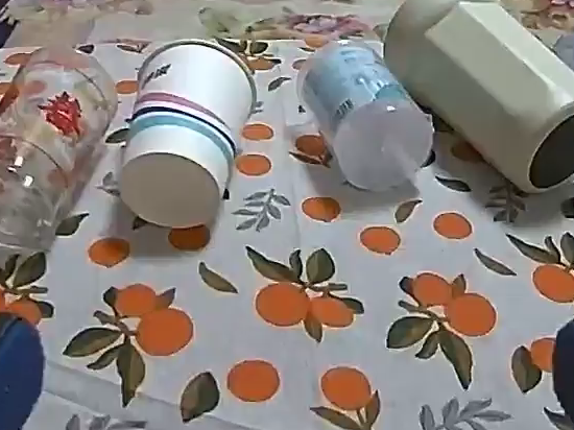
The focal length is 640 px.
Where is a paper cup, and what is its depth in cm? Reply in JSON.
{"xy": [187, 130], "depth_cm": 30.1}
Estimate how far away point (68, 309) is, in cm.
26.7
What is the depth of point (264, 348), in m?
0.259
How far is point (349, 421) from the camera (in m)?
0.228
